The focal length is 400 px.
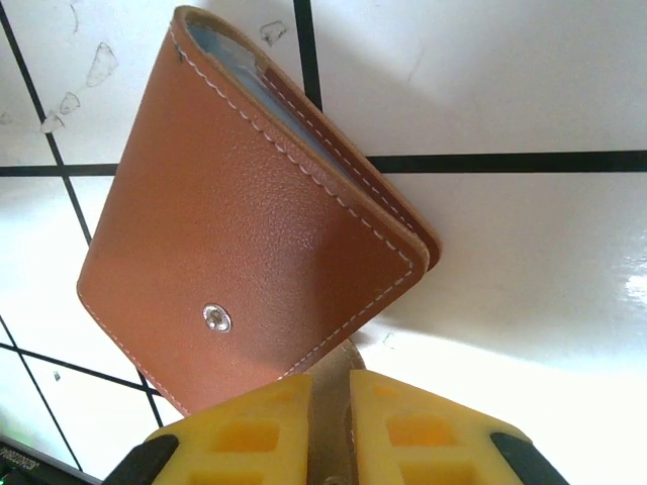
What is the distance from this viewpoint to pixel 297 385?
8.2 cm

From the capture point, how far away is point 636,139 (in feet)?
0.23

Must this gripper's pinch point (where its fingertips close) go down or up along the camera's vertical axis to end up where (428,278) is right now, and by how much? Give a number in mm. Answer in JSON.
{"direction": "up", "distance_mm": 27}

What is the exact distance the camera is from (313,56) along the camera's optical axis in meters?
0.09

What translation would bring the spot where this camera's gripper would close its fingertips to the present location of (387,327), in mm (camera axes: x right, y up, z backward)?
(16, 12, -16)

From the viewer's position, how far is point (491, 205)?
8.4 centimetres

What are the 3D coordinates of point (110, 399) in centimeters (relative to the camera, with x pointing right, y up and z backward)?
(-10.7, -7.7, -20.0)

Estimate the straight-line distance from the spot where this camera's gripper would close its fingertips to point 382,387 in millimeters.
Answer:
17

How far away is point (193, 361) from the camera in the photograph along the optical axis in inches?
4.53

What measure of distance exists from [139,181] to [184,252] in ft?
0.06

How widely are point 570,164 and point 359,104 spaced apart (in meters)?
0.04

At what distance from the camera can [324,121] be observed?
0.09 metres

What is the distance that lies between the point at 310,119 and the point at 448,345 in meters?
0.07

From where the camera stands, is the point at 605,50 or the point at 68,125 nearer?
the point at 605,50

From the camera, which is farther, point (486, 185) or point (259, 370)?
point (259, 370)

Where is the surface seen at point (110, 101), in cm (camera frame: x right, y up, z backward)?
(-6.2, 4.3, -11.6)

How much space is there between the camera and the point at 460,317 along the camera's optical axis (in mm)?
99

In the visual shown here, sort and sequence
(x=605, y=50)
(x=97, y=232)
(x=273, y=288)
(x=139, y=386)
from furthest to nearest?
1. (x=139, y=386)
2. (x=97, y=232)
3. (x=273, y=288)
4. (x=605, y=50)

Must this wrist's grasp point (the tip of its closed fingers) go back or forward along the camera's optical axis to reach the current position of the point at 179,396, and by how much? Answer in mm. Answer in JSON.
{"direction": "forward", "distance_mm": 34}

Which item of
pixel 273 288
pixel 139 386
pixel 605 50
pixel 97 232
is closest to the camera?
pixel 605 50

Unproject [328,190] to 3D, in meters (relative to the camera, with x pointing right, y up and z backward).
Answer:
(0.001, 0.010, -0.073)

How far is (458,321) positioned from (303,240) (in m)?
0.05

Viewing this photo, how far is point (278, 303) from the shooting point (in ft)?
0.30

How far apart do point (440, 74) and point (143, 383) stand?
0.17 metres

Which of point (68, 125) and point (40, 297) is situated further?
point (40, 297)

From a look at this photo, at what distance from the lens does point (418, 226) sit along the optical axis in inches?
3.49

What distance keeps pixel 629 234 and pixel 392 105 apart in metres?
0.05
